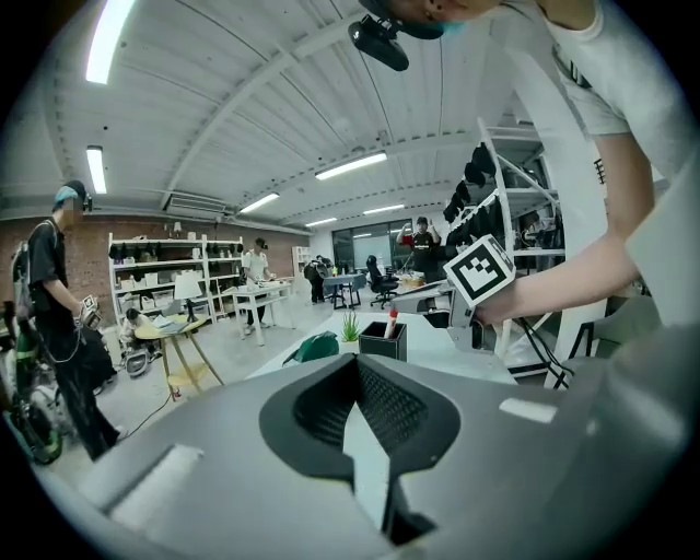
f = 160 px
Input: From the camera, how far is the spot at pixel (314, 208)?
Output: 462.7 centimeters
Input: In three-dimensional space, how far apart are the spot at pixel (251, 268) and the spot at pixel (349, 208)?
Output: 315.2 centimeters
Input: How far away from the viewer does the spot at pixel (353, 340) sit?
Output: 46.6 centimeters
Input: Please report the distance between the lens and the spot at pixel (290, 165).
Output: 245.9 centimeters
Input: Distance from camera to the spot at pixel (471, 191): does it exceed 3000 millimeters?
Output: no
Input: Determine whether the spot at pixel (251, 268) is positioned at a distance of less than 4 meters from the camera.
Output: yes
